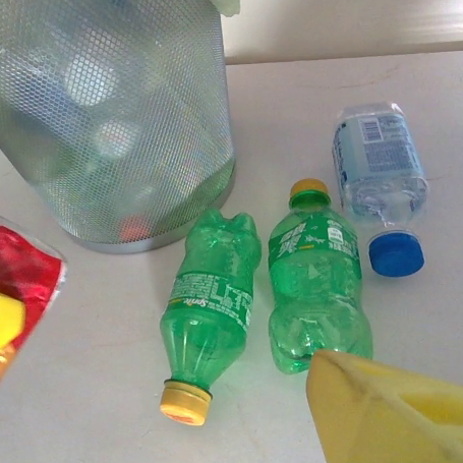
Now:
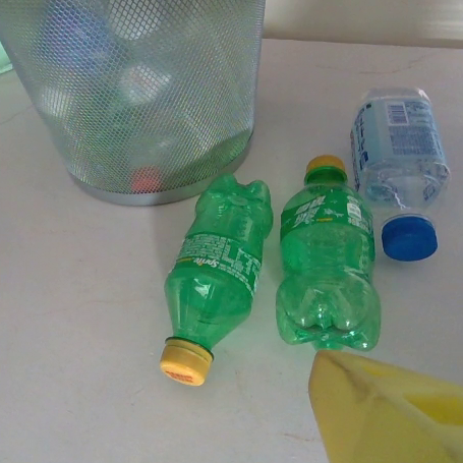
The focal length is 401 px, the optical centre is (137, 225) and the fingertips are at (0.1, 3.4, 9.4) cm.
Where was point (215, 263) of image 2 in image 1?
[204, 302]
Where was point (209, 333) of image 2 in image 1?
[207, 370]
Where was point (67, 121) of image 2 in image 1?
[49, 184]
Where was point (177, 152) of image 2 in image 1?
[161, 196]
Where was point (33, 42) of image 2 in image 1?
[6, 117]
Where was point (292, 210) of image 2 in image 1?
[277, 238]
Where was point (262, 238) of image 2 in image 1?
[251, 269]
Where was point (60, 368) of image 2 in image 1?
[69, 416]
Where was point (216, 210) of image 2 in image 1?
[203, 247]
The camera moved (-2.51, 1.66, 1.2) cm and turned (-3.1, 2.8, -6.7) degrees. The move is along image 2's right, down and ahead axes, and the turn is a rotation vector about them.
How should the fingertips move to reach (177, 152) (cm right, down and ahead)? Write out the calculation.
In image 1: (161, 196)
Lens distortion: small
Without the rotation = (161, 196) rotated by (3.1, -2.8, 6.7) degrees = (146, 176)
Disparity in x = 146 − 177 = -31 px
Pixels from centre = 146 − 137 = 9 px
Depth = (focal length × move right − pixels from centre × move ahead) ÷ disparity = (401 × (-2.51) − 9 × 1.2) ÷ (-31) = (-1006.51 − 10.8) ÷ (-31) = -1017.31 ÷ (-31) = 32.8 cm
Right of the camera = (x − centre x) × depth ÷ focal length = (177 − 137) × 32.8 ÷ 401 = 3.3 cm
Down from the camera = (y − centre y) × depth ÷ focal length = (152 − 225) × 32.8 ÷ 401 = -6.0 cm
From the fingertips = (right, down, depth) − fingertips = (3.3, -6.0, 32.8) − (0.1, 3.4, 9.4) = (3.2, -9.4, 23.4) cm
Between the fingers? no
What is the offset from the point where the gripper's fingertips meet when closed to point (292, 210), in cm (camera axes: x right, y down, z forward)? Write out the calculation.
In image 1: (277, 238)
Lens distortion: small
Without the rotation = (277, 238) rotated by (3.1, -2.8, 6.7) degrees = (254, 231)
Disparity in x = 254 − 292 = -38 px
Pixels from centre = 254 − 137 = 117 px
Depth = (focal length × move right − pixels from centre × move ahead) ÷ disparity = (401 × (-2.51) − 117 × 1.2) ÷ (-38) = (-1006.51 − 140.4) ÷ (-38) = -1146.91 ÷ (-38) = 30.2 cm
Right of the camera = (x − centre x) × depth ÷ focal length = (292 − 137) × 30.2 ÷ 401 = 11.7 cm
Down from the camera = (y − centre y) × depth ÷ focal length = (210 − 225) × 30.2 ÷ 401 = -1.1 cm
From the fingertips = (right, down, depth) − fingertips = (11.7, -1.1, 30.2) − (0.1, 3.4, 9.4) = (11.6, -4.5, 20.8) cm
Between the fingers? no
